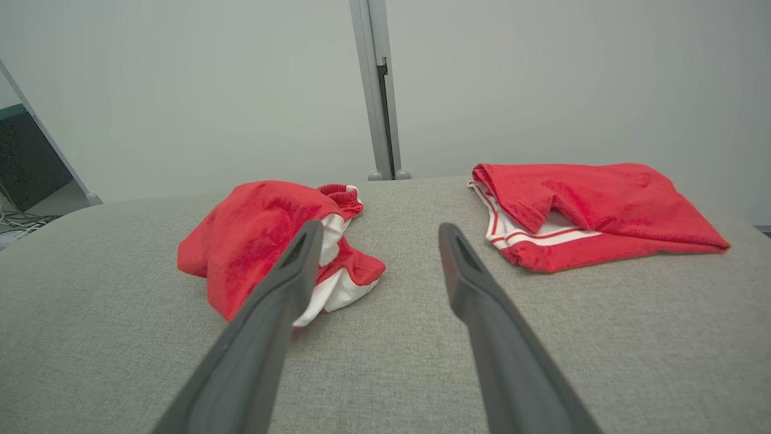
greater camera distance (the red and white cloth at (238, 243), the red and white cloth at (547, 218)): red and white cloth at (547, 218)
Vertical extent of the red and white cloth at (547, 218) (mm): 45
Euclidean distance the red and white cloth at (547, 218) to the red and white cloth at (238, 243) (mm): 278
